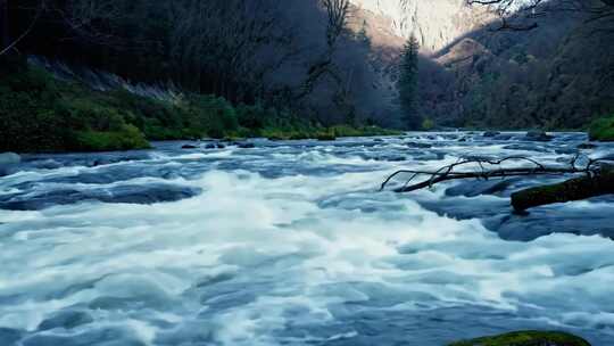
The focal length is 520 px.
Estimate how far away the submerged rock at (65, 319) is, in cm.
343.2
